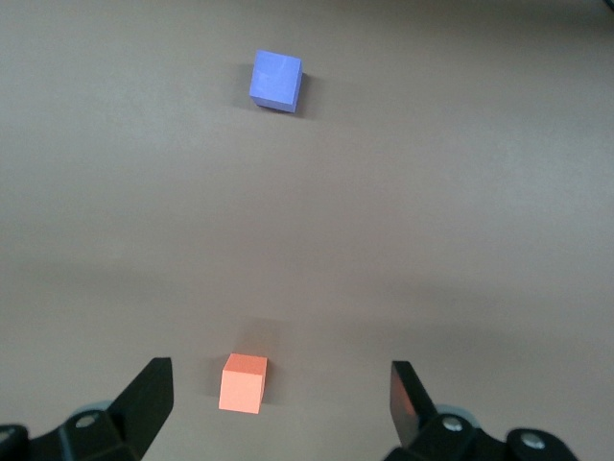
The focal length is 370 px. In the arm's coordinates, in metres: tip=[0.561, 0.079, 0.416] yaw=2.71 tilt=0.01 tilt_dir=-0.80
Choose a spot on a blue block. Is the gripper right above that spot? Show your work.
Blue block: at (278, 72)
Spot straight below the gripper: (303, 240)
Gap right in the picture ≈ -0.028 m
Gap up in the picture ≈ 0.235 m
Picture right, in the arm's axes = (cos(yaw), sin(yaw)) = (cos(2.71), sin(2.71)) = (-0.908, 0.418)
Picture up, in the arm's axes = (-sin(yaw), cos(yaw)) = (-0.418, -0.908)
Move = gap right × picture right + gap up × picture up = -0.028 × (-0.908, 0.418) + 0.235 × (-0.418, -0.908) = (-0.073, -0.225) m
Target = tip + move = (0.561, 0.079) + (-0.073, -0.225) = (0.488, -0.146) m
Length of the move = √((-0.073)² + (-0.225)²) = 0.237 m
Lined up (within 0.02 m)? 0.237 ≥ 0.02, so no
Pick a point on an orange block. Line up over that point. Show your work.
Orange block: at (244, 374)
Spot straight below the gripper: (303, 240)
Gap right in the picture ≈ -0.093 m
Gap up in the picture ≈ -0.193 m
Picture right, in the arm's axes = (cos(yaw), sin(yaw)) = (cos(2.71), sin(2.71)) = (-0.908, 0.418)
Picture up, in the arm's axes = (-sin(yaw), cos(yaw)) = (-0.418, -0.908)
Move = gap right × picture right + gap up × picture up = -0.093 × (-0.908, 0.418) + (-0.193) × (-0.418, -0.908) = (0.165, 0.136) m
Target = tip + move = (0.561, 0.079) + (0.165, 0.136) = (0.726, 0.215) m
Length of the move = √(0.165² + 0.136²) = 0.214 m
Lined up before moving (within 0.02 m)? 0.214 ≥ 0.02, so no
